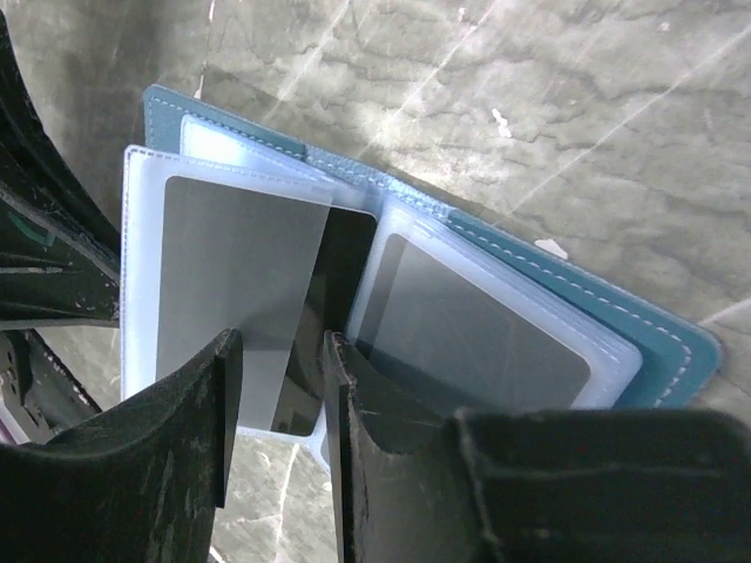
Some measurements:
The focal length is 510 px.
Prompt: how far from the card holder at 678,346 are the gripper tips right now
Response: 9.4cm

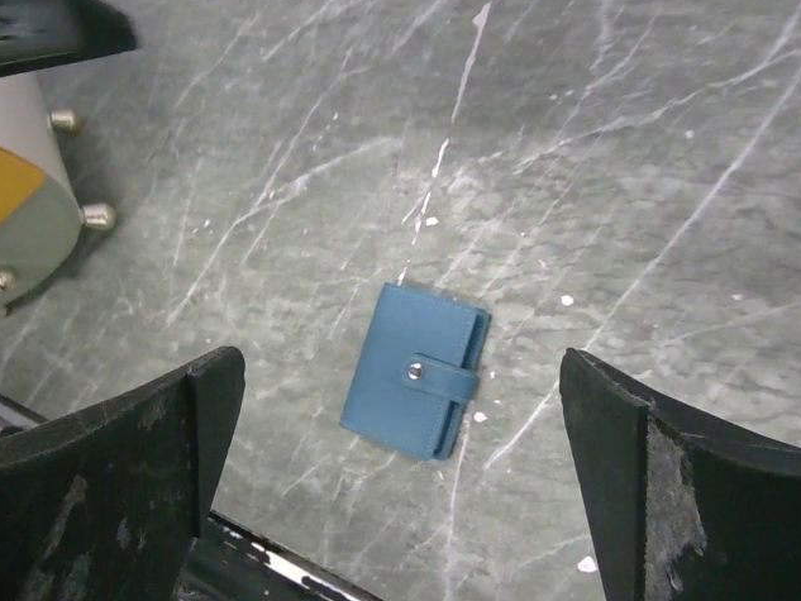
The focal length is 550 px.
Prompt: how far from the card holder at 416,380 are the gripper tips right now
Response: 21.3cm

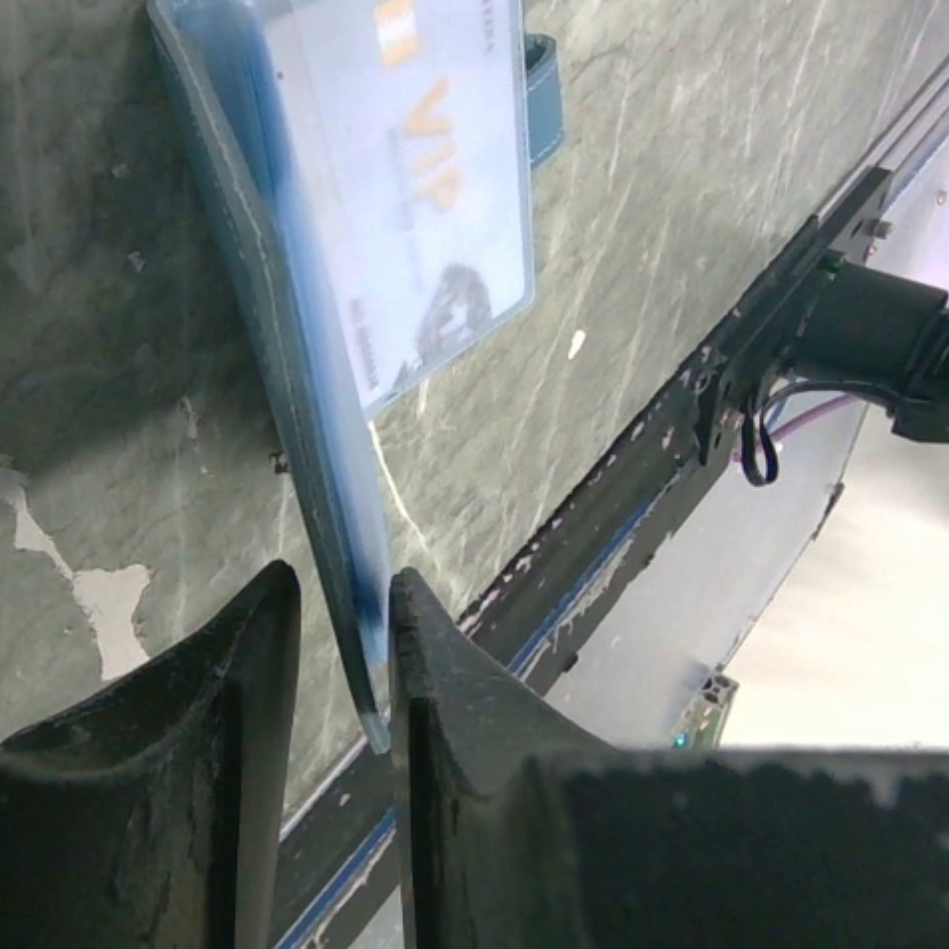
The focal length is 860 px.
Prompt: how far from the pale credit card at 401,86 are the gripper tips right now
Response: 8.9cm

